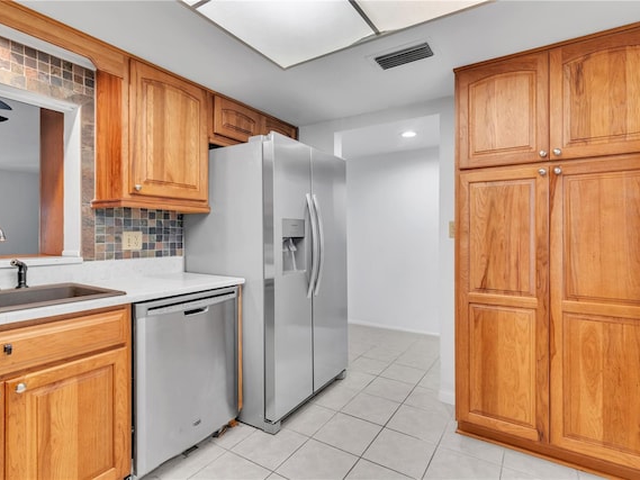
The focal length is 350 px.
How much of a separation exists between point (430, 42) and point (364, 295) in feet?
10.9

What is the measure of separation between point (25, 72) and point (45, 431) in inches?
66.6

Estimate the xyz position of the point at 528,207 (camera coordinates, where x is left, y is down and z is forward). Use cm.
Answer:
(-113, -18, 184)

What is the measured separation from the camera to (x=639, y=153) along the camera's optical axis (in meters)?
1.58

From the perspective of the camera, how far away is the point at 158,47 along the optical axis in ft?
6.12

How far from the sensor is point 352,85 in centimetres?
230

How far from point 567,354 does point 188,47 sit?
2544 millimetres

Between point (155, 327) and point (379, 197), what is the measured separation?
3.25 meters

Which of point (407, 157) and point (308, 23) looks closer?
point (308, 23)

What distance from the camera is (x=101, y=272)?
2.13 meters

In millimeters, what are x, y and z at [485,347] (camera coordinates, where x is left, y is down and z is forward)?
(-958, 624, 1971)

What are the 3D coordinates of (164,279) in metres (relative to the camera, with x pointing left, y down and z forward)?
(0.94, 0.24, 2.15)

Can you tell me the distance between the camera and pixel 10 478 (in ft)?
4.25

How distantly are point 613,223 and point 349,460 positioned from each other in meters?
1.81

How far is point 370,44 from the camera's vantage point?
179 centimetres

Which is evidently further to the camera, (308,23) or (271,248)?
(271,248)

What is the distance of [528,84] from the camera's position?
1838mm

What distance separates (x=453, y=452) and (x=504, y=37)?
2.21 m

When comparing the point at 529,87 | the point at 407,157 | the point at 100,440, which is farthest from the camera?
the point at 407,157

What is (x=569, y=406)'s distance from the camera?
174 centimetres

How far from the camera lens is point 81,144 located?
80.2 inches

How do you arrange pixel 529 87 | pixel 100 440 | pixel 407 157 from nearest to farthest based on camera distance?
pixel 100 440 → pixel 529 87 → pixel 407 157

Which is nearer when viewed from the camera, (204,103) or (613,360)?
(613,360)
